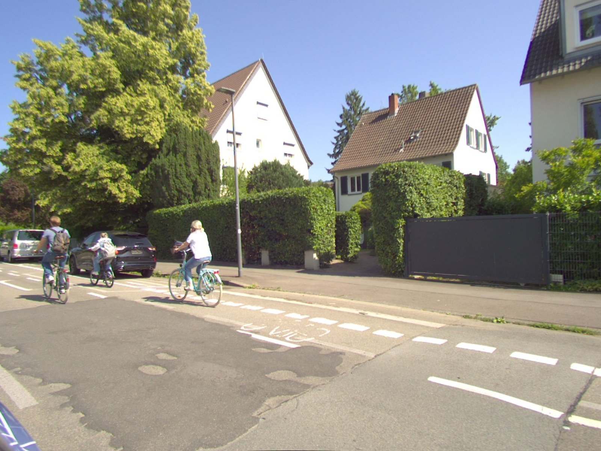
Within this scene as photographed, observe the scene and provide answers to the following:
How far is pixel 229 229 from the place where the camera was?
51.1ft

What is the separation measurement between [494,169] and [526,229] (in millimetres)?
23591

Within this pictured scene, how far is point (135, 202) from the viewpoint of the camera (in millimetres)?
20737

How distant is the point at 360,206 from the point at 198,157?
9.84 meters

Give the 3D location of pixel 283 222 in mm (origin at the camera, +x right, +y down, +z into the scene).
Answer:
(-610, -104, 13509)

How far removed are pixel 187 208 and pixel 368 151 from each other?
15194 millimetres

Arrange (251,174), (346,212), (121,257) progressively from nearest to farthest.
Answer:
1. (121,257)
2. (346,212)
3. (251,174)

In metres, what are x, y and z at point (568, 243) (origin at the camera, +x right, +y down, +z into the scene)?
(5.93, 0.38, 8.38)

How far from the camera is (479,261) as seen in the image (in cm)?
942

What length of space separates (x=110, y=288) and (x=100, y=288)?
34 centimetres

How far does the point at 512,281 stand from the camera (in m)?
8.97

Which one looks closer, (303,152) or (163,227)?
(163,227)

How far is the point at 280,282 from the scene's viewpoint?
10554 millimetres

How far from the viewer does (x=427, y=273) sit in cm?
1030

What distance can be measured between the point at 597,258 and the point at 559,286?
1.07 m

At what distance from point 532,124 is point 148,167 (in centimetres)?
1737

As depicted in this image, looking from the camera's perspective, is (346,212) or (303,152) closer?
(346,212)

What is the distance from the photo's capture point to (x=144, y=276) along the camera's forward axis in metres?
13.7

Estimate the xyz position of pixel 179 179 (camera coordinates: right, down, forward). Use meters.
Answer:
(-6.24, -2.28, 19.21)

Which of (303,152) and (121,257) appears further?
(303,152)

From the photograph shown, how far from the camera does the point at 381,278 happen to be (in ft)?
33.9

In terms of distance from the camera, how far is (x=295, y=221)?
1309cm

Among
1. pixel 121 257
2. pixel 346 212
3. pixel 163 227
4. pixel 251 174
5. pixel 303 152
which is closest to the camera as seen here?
pixel 121 257
